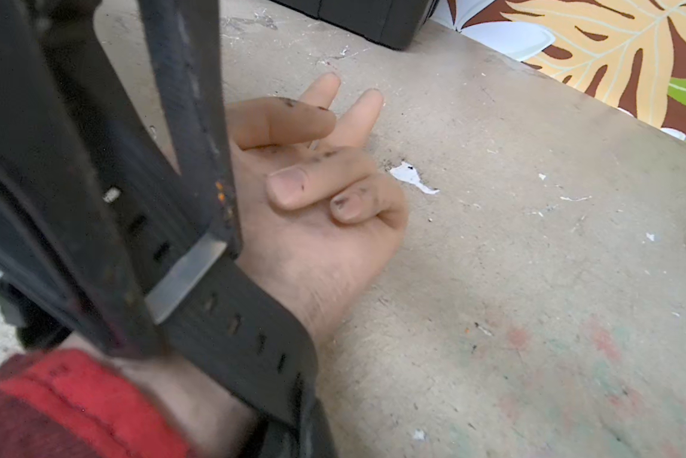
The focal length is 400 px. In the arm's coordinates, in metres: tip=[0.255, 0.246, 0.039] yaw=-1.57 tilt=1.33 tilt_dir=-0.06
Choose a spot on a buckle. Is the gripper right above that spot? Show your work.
Buckle: pixel (183, 276)
Where the gripper would land: (296, 426)
Offset right in the picture ≈ -0.030 m
Offset up in the picture ≈ 0.010 m
Picture right, in the arm's axes = (cos(yaw), sin(yaw)) = (cos(-1.57), sin(-1.57)) = (0.001, -1.000)
Picture up, in the arm's axes = (-sin(yaw), cos(yaw)) = (1.000, 0.001)
Move = offset right × picture right + offset up × picture up = -0.030 × (0.001, -1.000) + 0.010 × (1.000, 0.001) = (0.010, 0.030) m
Goal = tip + move = (0.255, 0.246) + (0.010, 0.030) = (0.265, 0.276) m
Length of the move = √(0.010² + 0.030²) = 0.032 m
Lined up (within 0.02 m)? 0.032 ≥ 0.02, so no
